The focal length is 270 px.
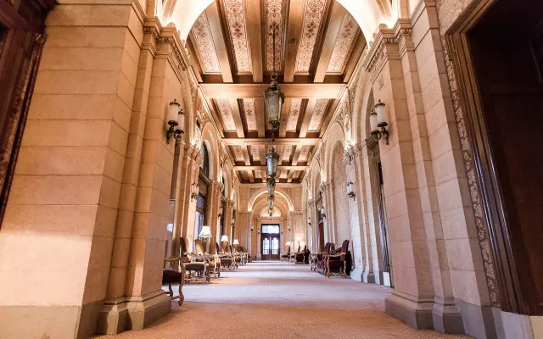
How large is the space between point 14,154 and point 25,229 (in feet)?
2.25

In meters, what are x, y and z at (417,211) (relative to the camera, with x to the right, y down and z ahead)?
(1.54, 0.44, 2.84)

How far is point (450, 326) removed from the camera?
2.33m

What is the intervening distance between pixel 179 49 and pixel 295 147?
10113mm

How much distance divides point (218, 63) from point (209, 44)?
0.78 m

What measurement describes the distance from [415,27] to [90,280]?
4.23m

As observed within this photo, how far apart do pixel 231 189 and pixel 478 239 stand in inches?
505

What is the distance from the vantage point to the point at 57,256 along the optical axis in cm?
224

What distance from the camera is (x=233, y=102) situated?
351 inches

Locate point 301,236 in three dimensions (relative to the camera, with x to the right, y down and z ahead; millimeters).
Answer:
(2145, 4744, 19203)

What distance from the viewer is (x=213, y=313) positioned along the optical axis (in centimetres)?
306

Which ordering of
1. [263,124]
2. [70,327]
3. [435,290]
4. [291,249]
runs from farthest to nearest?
[291,249]
[263,124]
[435,290]
[70,327]

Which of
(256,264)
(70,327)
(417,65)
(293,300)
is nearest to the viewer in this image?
(70,327)

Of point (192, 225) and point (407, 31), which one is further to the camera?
point (192, 225)

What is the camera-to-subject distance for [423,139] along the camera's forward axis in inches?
114

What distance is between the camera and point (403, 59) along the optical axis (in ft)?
10.8

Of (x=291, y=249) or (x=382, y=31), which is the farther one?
(x=291, y=249)

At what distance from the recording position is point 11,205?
233 centimetres

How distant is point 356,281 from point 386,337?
453 centimetres

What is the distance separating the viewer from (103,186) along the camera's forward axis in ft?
7.93

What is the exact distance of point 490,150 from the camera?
2191 mm

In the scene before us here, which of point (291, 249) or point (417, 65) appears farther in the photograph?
point (291, 249)

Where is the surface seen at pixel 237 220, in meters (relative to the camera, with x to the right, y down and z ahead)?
(-2.20, 3.37, 17.70)
